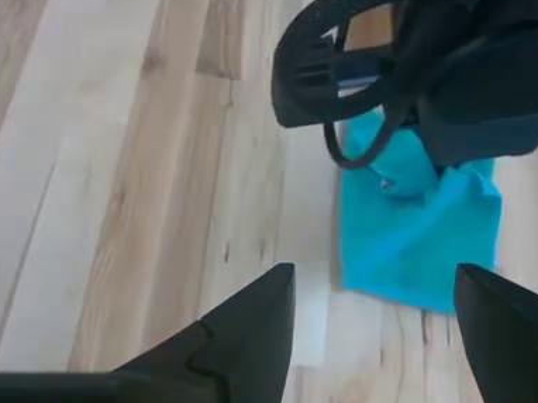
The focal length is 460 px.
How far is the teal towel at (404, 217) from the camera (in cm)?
40.6
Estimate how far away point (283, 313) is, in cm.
8.8
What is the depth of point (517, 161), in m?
0.44
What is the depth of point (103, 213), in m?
0.34
